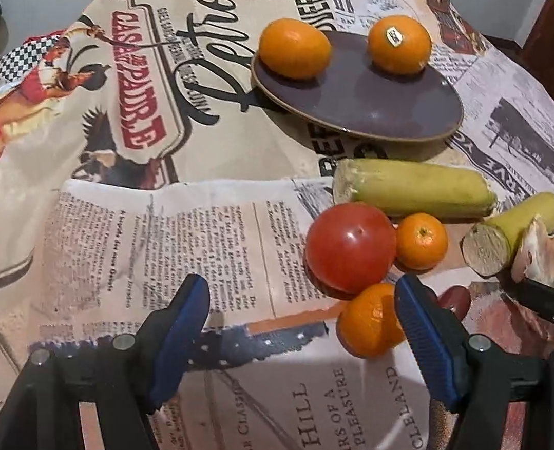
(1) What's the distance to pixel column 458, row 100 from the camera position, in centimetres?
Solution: Approximately 24cm
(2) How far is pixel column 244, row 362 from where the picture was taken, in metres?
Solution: Approximately 0.15m
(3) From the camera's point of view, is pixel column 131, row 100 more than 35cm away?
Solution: No
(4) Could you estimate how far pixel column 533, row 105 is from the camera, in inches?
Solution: Approximately 11in
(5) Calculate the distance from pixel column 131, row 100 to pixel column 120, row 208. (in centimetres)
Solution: Approximately 12cm
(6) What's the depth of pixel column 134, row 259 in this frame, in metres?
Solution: Approximately 0.17m
